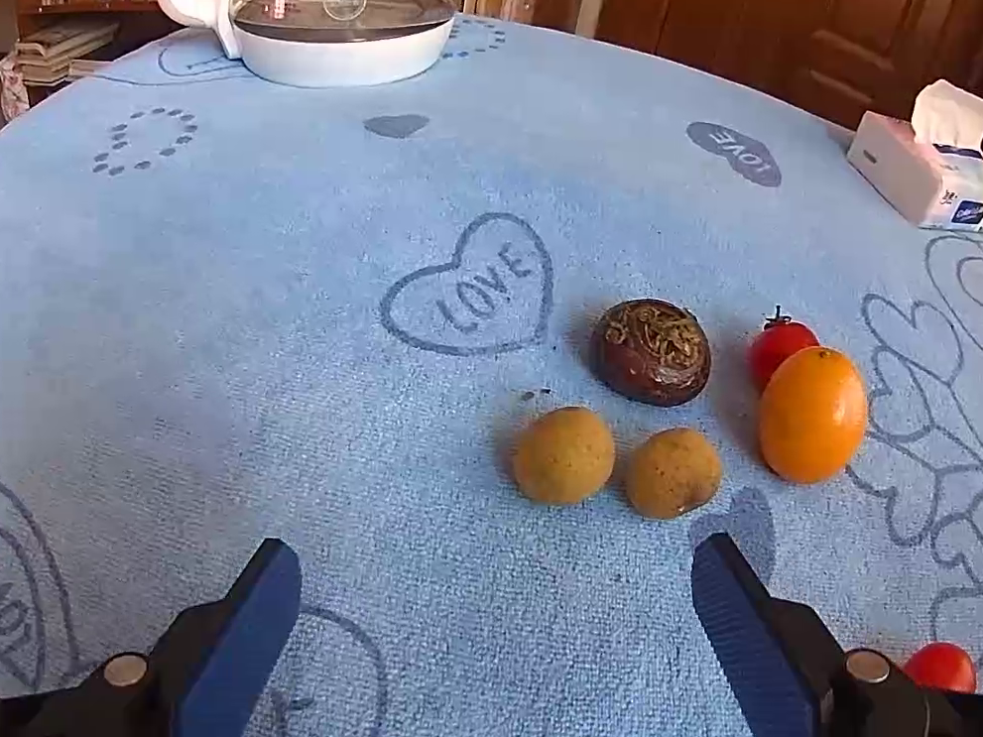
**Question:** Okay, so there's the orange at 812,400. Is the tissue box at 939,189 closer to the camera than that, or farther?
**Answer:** farther

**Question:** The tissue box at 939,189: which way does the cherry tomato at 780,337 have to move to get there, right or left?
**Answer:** right

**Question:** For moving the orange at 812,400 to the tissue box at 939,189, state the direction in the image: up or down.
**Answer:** up

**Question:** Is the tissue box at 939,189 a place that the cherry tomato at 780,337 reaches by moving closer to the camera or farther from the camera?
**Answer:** farther

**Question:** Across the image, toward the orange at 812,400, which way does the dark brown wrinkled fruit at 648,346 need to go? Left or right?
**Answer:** right

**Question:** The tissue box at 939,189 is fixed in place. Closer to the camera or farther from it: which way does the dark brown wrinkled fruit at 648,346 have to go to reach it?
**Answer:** farther

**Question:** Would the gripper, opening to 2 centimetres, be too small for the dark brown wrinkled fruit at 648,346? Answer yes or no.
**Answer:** yes

